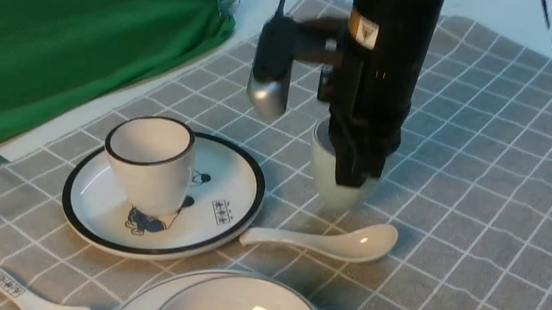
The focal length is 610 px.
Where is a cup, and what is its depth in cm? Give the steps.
Position in the image: (148, 144)
Opposite edges: (150, 117), (150, 215)
Apparent size = 215 − 117 = 98 px
Real size ≈ 9.1 cm
Depth = focal length × real size / apparent size = 610 × 9.1 / 98 = 56.6 cm
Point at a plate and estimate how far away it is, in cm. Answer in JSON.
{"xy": [136, 236], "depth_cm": 56.4}
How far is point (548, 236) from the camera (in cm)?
59.2
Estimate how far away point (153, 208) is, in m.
0.566
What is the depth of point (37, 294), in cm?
51.4
